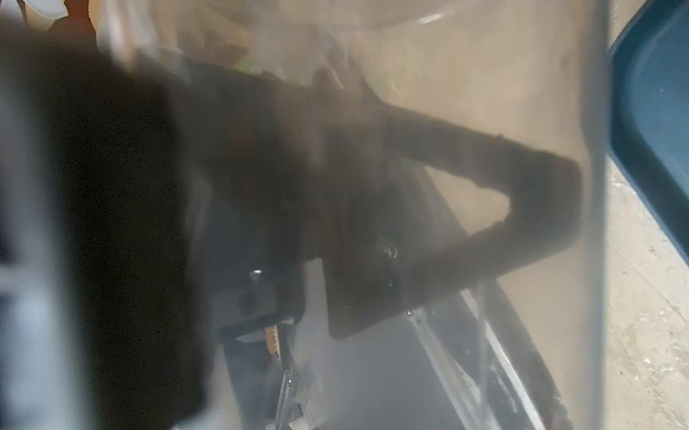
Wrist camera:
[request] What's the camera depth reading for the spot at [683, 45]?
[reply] Approximately 16.6cm.
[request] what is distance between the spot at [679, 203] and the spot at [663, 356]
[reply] Close to 7.1cm.
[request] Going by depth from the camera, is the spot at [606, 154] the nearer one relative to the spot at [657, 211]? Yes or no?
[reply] No.
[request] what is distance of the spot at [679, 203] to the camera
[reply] Roughly 17.3cm from the viewpoint.
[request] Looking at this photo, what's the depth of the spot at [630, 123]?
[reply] It's roughly 18.7cm from the lens.
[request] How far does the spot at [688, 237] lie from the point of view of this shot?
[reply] Close to 16.9cm.
